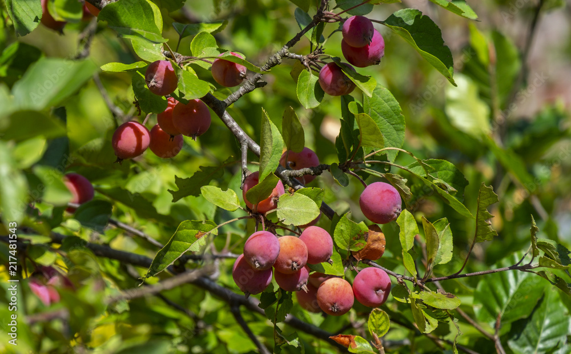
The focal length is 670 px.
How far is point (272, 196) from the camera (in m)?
0.390
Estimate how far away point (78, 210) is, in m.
0.491
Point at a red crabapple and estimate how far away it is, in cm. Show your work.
Position in the image: (380, 202)
Opposite edges: (364, 189), (397, 217)
Size in pixels = √((397 − 364)² + (217 − 189)²) = 43 px
True size ≈ 2.6 cm
Depth = focal length × true size ÷ size in pixels = 670 × 2.6 ÷ 43 = 40.5 cm
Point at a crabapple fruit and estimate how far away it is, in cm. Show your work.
Position in the image: (365, 52)
Opposite edges: (345, 57), (384, 47)
Size in pixels = √((384 − 345)² + (57 − 47)²) = 40 px
True size ≈ 2.5 cm
Depth = focal length × true size ÷ size in pixels = 670 × 2.5 ÷ 40 = 41.9 cm
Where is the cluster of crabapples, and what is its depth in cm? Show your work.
Position in the image: (354, 53)
Opposite edges: (328, 94), (372, 23)
Size in pixels = √((372 − 328)² + (94 − 23)²) = 84 px
True size ≈ 5.1 cm
Depth = focal length × true size ÷ size in pixels = 670 × 5.1 ÷ 84 = 40.7 cm
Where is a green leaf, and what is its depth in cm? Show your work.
Position in the image: (51, 82)
Opposite edges: (14, 98), (94, 64)
Size in pixels = √((94 − 14)² + (98 − 64)²) = 87 px
True size ≈ 4.2 cm
Depth = focal length × true size ÷ size in pixels = 670 × 4.2 ÷ 87 = 32.3 cm
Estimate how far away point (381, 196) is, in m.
0.401
